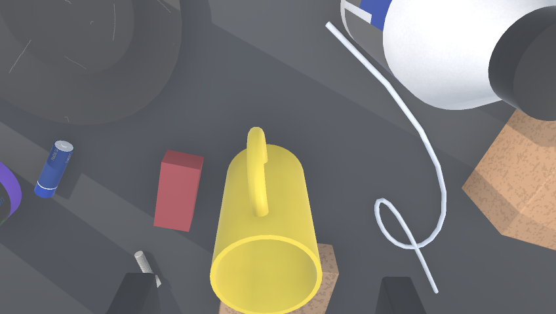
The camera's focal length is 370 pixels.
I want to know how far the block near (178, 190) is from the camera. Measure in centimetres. 29.0 cm.
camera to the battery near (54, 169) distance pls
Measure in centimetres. 28.5 cm.
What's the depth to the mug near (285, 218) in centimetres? 21.6 cm.
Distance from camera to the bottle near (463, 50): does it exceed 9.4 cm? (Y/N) Y.
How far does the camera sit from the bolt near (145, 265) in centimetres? 34.2 cm.
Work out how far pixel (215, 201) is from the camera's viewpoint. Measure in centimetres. 32.2 cm.
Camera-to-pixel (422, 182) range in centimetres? 31.9 cm.
